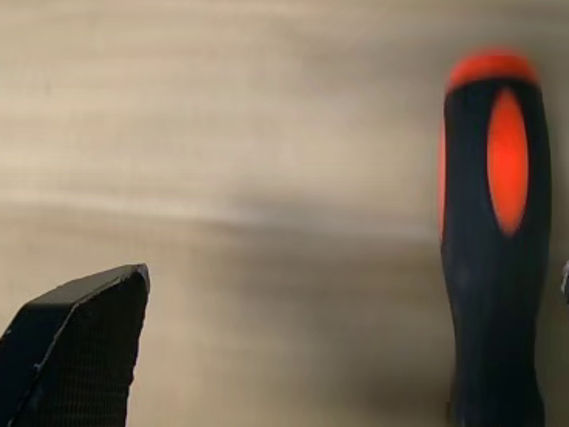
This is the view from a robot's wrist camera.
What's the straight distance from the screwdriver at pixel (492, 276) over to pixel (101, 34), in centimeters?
Roughly 13.0 centimeters in a straight line.
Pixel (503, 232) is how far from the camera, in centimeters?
Approximately 12.7 centimeters.
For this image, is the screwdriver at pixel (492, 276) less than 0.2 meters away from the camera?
Yes
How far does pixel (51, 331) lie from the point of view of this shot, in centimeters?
I'd estimate 6.9 centimeters.
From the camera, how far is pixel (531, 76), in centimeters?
It's roughly 14.0 centimeters from the lens.
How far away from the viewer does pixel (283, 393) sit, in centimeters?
Depth: 13.5 centimeters.
